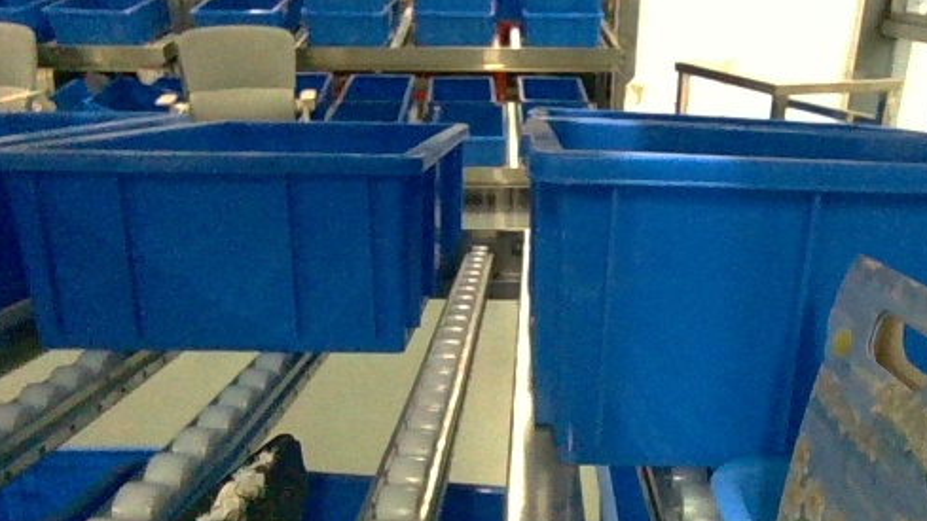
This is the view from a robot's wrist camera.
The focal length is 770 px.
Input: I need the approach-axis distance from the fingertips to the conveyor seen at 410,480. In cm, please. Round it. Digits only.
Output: 26
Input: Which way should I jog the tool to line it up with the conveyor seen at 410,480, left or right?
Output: left
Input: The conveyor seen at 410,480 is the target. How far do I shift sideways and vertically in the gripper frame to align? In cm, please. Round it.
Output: left by 10 / down by 27
